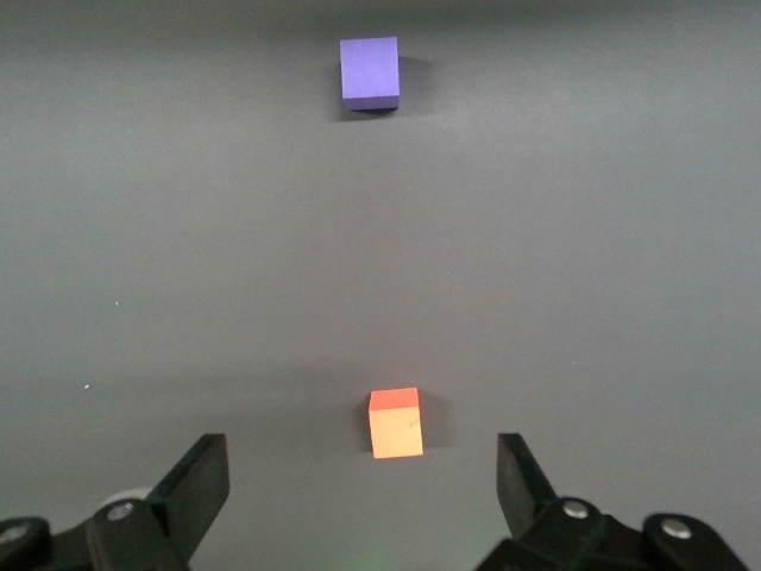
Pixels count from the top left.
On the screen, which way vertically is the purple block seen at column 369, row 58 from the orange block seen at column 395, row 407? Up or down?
up
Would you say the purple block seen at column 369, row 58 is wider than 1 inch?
yes
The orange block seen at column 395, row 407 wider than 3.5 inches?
no
